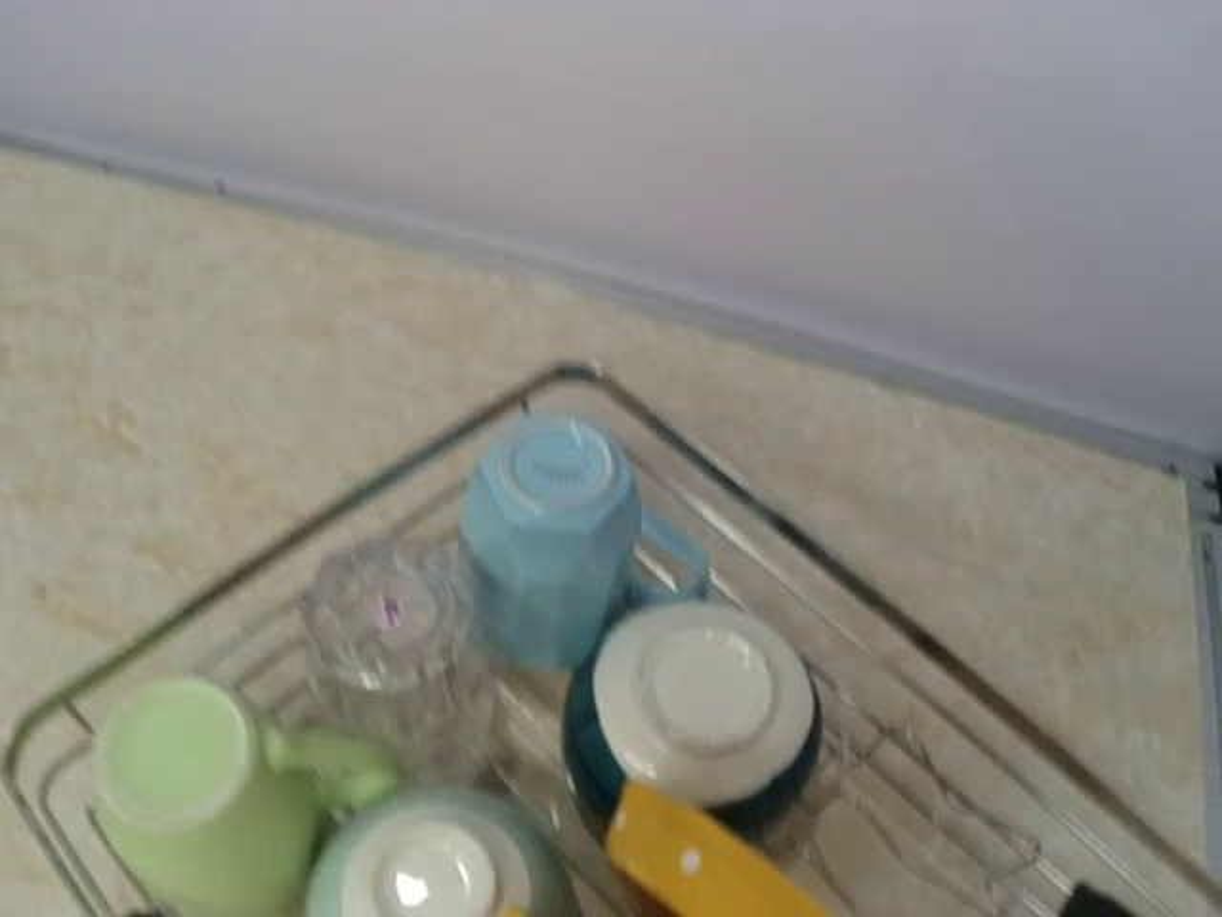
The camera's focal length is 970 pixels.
### If the image were flipped so that left becomes right, which side of the green mug near (191, 784) would the light blue mug near (550, 535) be on, left or right?
[1] left
[2] right
[1]

### A vertical line sweeps across the photo from right to left. Which does it reach last, the light blue mug near (550, 535) or the green mug near (191, 784)?
[1] the green mug
[2] the light blue mug
[1]

